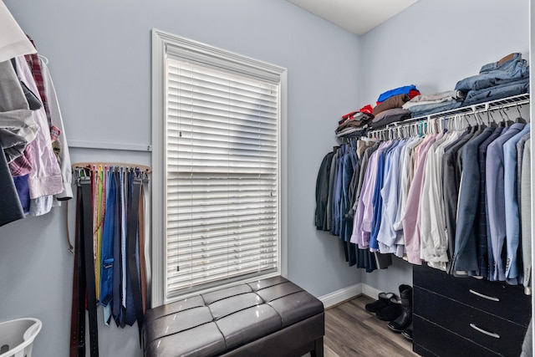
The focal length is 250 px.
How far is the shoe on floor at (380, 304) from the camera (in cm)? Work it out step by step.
Edges: (366, 311), (392, 293)
Physical size ≈ 29.9 cm
Apparent size = √((392 − 366)² + (311 − 293)²) = 32 px
Distance = focal length × physical size ÷ apparent size = 250 × 29.9 ÷ 32 = 233.6 cm
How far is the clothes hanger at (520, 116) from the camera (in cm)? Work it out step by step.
Edges: (517, 105), (524, 123)
Physical size ≈ 11.2 cm
Apparent size = √((524 − 517)² + (123 − 105)²) = 19 px
Distance = focal length × physical size ÷ apparent size = 250 × 11.2 ÷ 19 = 147.4 cm
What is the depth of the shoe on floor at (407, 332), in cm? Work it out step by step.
Edges: (410, 324), (410, 341)
Physical size ≈ 13.7 cm
Apparent size = 341 − 324 = 17 px
Distance = focal length × physical size ÷ apparent size = 250 × 13.7 ÷ 17 = 201.5 cm
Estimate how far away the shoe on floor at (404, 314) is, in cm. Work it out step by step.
Edges: (411, 287), (396, 333)
Physical size ≈ 39.7 cm
Apparent size = √((411 − 396)² + (333 − 287)²) = 48 px
Distance = focal length × physical size ÷ apparent size = 250 × 39.7 ÷ 48 = 206.8 cm
